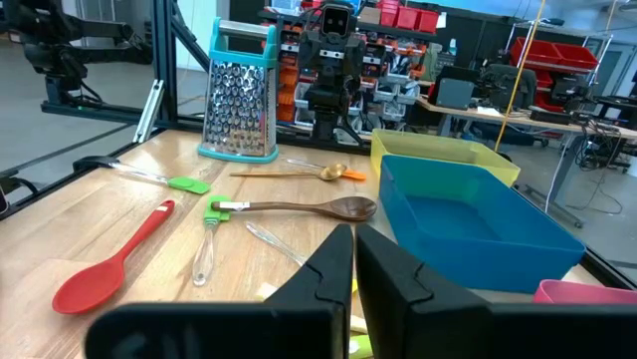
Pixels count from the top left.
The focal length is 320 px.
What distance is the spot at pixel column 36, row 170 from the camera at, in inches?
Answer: 85.7 inches.
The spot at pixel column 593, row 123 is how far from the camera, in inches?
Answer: 96.8 inches.
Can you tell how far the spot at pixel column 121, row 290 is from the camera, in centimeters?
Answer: 29.1 centimeters.
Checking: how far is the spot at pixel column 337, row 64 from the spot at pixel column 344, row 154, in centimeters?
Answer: 23.1 centimeters.
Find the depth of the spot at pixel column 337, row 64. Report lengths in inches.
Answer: 21.9 inches.
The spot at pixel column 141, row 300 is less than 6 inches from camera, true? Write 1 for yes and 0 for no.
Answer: 0
